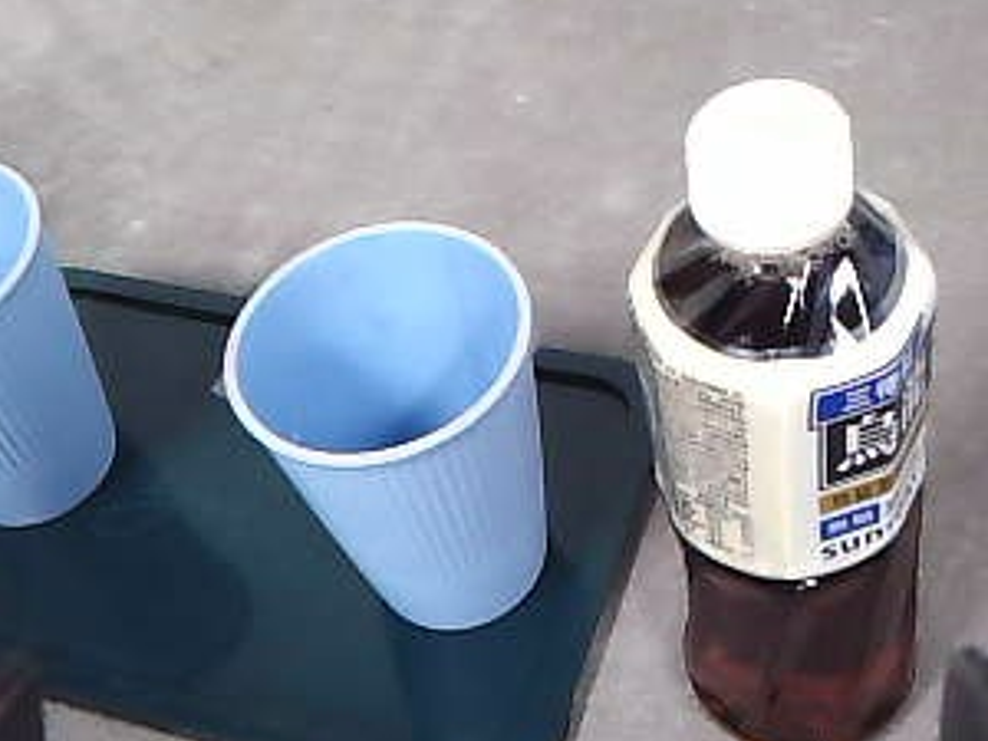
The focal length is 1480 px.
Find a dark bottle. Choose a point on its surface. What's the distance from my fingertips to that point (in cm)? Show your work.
Where the fingertips would meet: pixel (502, 703), depth ≈ 12.3 cm
Dark bottle: pixel (795, 456), depth ≈ 30.2 cm
Forward = object depth - fingertip depth = 30.2 - 12.3 = 17.9 cm
Right of the fingertips ≈ 6.1 cm
Down from the fingertips ≈ -0.7 cm
Total distance = √(forward² + right² + down²) = √(17.9² + 6.1² + (-0.7)²) = 18.9 cm
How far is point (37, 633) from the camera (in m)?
0.47
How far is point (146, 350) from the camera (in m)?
0.55
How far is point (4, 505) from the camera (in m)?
0.49
